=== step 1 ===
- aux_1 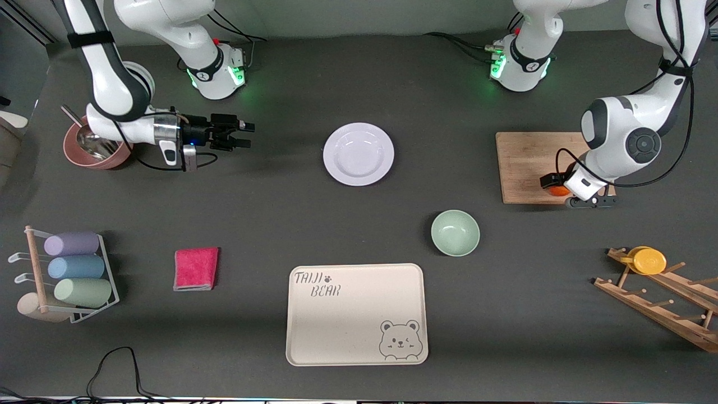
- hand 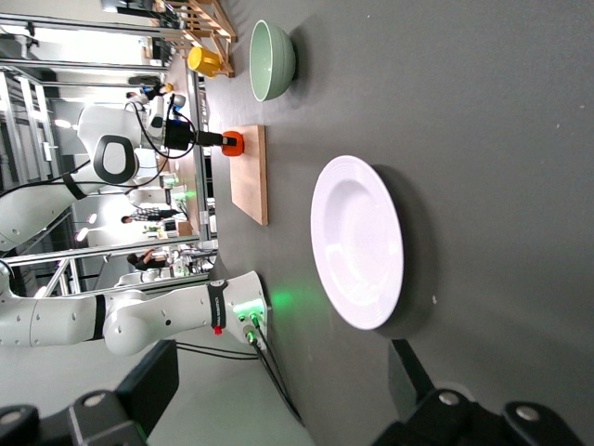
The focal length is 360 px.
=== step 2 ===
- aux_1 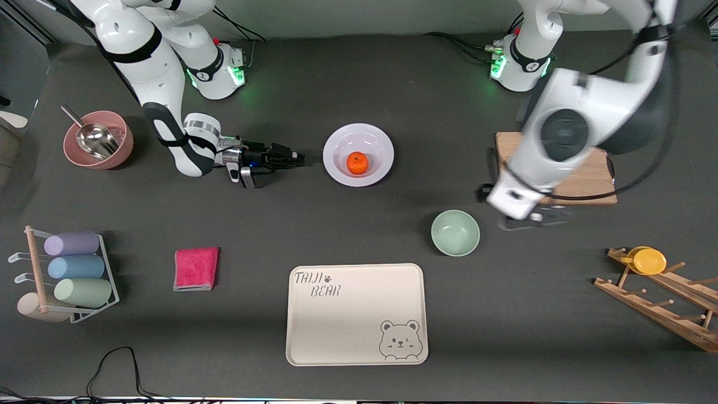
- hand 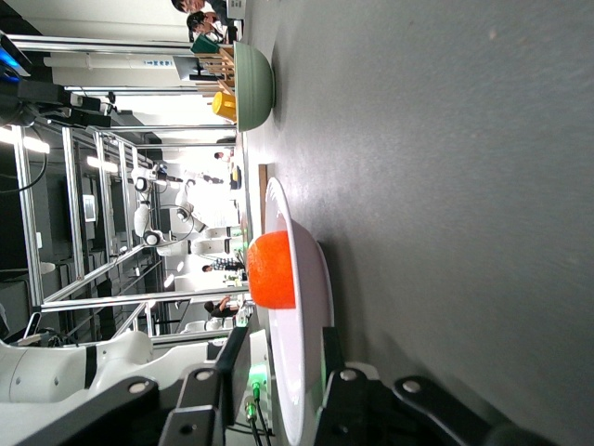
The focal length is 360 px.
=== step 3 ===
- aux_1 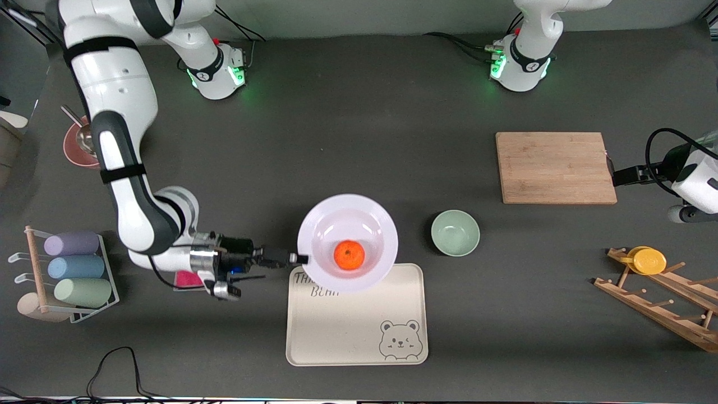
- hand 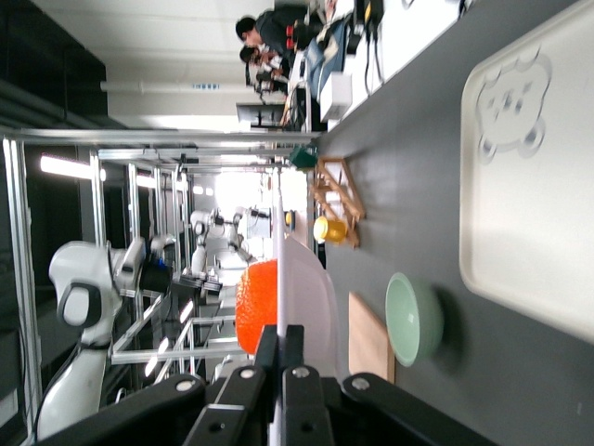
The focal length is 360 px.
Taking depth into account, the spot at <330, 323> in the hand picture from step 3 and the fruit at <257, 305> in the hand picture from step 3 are five centimetres apart.
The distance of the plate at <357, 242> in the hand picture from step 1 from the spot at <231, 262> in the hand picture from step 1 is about ninety-three centimetres.
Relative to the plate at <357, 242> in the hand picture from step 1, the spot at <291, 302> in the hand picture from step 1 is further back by thirty centimetres.
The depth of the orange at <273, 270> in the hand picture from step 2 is twenty-seven centimetres.
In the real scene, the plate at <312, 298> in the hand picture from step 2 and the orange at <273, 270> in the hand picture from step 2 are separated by five centimetres, point to point.
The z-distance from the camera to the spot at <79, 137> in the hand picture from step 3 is one hundred thirty-two centimetres.
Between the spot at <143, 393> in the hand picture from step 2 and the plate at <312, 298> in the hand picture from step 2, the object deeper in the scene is the plate at <312, 298> in the hand picture from step 2.
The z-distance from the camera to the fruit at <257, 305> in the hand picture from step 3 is twenty-two centimetres.
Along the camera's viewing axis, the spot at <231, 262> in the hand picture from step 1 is one hundred thirty-five centimetres out.
